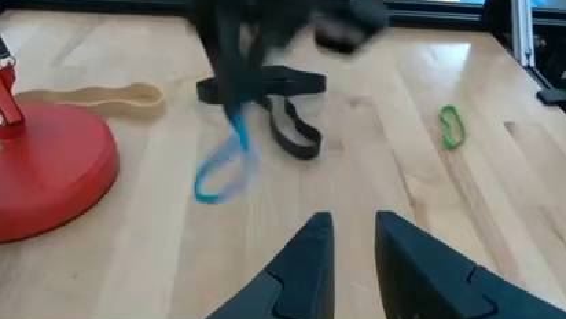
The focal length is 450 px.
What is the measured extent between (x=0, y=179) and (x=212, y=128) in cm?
18.0

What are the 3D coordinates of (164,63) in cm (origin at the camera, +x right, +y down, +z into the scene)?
(-14.2, -11.5, 54.1)

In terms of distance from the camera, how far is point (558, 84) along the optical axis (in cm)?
71.9

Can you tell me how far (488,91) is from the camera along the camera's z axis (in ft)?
1.749

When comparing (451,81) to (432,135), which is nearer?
(432,135)

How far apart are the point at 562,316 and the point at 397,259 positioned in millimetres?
31

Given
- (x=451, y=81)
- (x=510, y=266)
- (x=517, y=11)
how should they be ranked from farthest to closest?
(x=517, y=11)
(x=451, y=81)
(x=510, y=266)

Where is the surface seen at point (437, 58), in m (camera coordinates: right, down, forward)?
(0.212, -0.138, 0.593)

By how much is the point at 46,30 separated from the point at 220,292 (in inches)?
18.38

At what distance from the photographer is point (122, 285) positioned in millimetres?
309

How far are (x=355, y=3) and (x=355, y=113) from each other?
203 mm

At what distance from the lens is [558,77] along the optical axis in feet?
2.333

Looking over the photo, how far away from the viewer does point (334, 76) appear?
0.540 m

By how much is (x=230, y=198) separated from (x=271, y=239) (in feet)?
0.182

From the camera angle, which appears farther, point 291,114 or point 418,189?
point 291,114

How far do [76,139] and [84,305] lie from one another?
0.148 metres

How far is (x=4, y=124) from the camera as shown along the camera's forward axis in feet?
1.115

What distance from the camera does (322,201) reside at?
14.82 inches

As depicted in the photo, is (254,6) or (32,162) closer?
(254,6)

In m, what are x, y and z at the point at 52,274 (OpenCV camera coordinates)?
(-0.156, 0.078, 0.314)

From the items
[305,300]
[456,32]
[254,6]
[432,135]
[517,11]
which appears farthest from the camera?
[456,32]

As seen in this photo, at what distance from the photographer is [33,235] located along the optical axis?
0.337 metres

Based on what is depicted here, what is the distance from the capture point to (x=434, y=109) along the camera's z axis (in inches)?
19.54
